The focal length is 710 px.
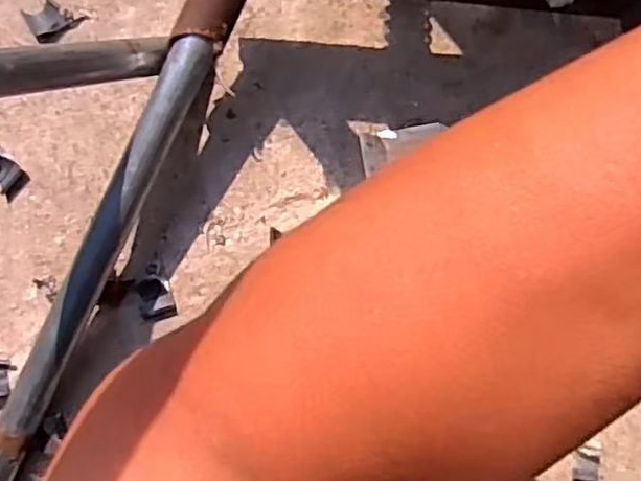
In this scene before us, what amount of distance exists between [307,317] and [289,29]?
12.71 inches

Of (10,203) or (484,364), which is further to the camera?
(10,203)

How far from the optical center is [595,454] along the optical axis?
0.482 m

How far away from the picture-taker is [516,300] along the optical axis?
17.7cm

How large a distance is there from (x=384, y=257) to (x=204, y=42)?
0.254 m

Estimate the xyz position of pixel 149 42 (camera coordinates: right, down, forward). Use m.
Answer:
(-0.102, -0.118, 0.404)

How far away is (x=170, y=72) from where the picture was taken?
39.6cm

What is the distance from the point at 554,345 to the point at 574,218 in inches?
1.19

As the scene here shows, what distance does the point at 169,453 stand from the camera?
174 mm

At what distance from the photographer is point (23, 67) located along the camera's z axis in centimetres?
32.1

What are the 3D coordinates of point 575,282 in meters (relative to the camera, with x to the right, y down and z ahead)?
(0.057, 0.008, 0.176)

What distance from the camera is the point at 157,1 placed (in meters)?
0.456

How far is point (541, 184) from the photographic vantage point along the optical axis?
0.576 feet

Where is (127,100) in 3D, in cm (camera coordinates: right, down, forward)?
(-13.1, -9.4, 45.9)

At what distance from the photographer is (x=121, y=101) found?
46.0 cm

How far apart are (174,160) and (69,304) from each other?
0.377 feet

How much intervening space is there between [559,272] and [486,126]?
0.130 ft

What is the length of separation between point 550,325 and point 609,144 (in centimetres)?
4.4

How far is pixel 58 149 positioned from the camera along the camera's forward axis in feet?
1.510
